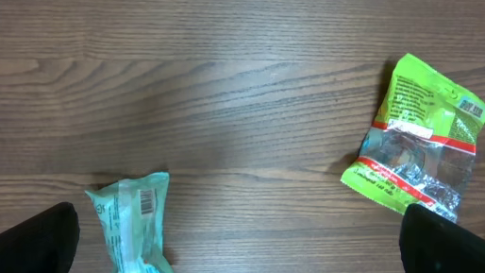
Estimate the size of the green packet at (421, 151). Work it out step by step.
Physical size ≈ 15.7 cm
Edges: (393, 209), (454, 84)
Apparent size = √((454 − 393)² + (209 − 84)²) = 139 px
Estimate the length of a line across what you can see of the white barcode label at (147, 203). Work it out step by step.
Physical size ≈ 2.4 cm
Edges: (147, 190), (147, 214)
Apparent size = 214 − 190 = 24 px
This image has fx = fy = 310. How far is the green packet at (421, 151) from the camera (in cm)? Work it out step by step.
Distance = focal length × physical size ÷ apparent size = 310 × 15.7 ÷ 139 = 35.0 cm
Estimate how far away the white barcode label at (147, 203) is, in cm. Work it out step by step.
Distance = focal length × physical size ÷ apparent size = 310 × 2.4 ÷ 24 = 31.0 cm
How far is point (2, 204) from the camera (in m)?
0.327
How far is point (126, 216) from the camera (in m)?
0.303
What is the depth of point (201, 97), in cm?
34.0
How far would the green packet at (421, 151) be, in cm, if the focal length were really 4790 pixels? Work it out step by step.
Distance = focal length × physical size ÷ apparent size = 4790 × 15.7 ÷ 139 = 541.0 cm
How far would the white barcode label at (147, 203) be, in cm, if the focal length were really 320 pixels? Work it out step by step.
Distance = focal length × physical size ÷ apparent size = 320 × 2.4 ÷ 24 = 32.0 cm
